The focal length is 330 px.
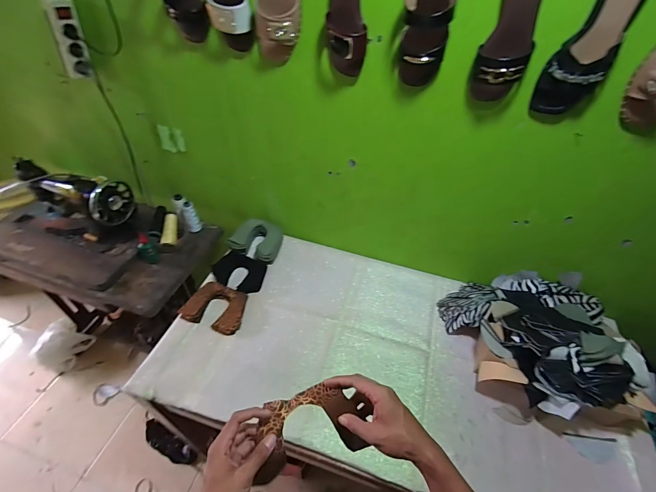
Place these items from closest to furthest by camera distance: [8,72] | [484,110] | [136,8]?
[484,110] < [136,8] < [8,72]

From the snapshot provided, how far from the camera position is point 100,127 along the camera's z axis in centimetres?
113.6

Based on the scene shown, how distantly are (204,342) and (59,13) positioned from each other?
0.875 metres

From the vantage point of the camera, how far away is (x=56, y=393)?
4.916 ft

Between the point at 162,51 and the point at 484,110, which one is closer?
the point at 484,110

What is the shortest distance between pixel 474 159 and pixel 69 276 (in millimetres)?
1162

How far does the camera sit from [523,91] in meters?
0.627

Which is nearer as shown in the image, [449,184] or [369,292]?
[449,184]

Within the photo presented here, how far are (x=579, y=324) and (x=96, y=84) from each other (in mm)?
1449

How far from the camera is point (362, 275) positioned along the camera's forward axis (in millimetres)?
1041

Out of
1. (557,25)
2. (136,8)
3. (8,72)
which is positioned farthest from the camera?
(8,72)

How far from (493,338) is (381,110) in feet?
2.013

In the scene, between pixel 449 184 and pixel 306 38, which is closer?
pixel 306 38

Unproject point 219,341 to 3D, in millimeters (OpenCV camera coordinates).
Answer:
(-285, 254, 867)

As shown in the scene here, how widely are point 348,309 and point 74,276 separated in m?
0.807

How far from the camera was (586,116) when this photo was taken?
624 mm

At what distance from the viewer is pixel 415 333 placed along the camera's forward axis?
902 mm

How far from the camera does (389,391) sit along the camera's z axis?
439 mm

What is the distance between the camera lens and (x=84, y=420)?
4.637 feet

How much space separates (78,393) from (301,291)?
4.180ft

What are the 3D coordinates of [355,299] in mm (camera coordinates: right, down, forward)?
(85, 163, 976)

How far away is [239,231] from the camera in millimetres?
1068

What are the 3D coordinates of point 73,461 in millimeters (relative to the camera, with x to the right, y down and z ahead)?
(-1000, 849, 1301)
